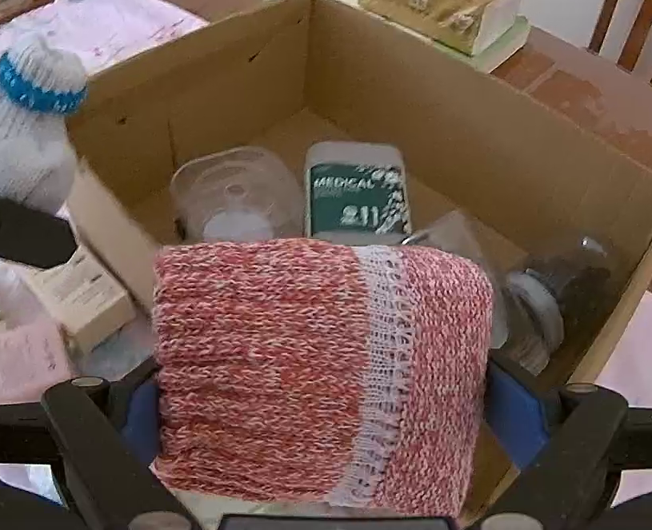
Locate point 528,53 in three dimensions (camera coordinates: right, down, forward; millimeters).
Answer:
(212, -219, 570)

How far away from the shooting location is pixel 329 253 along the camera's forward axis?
125 mm

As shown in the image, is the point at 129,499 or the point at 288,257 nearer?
the point at 129,499

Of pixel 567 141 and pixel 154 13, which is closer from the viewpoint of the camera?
pixel 567 141

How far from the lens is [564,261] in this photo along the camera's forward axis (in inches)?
12.97

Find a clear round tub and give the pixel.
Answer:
(234, 189)

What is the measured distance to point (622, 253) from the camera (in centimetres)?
32.6

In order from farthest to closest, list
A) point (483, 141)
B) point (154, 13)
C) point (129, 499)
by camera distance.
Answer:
point (154, 13) > point (483, 141) > point (129, 499)

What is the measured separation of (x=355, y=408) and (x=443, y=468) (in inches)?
0.97

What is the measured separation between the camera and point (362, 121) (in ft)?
1.407

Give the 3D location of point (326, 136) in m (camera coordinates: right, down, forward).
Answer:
(0.000, -0.098, 0.447)

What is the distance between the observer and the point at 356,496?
0.116 m

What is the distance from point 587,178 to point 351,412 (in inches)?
10.36

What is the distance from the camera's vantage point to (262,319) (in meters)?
0.116

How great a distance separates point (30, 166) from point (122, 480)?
0.364 feet

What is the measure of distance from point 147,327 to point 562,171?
0.258 meters

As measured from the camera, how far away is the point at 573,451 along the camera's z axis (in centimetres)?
7.4

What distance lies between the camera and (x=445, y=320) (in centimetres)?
12.0

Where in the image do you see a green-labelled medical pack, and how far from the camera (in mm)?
(354, 189), 353 mm
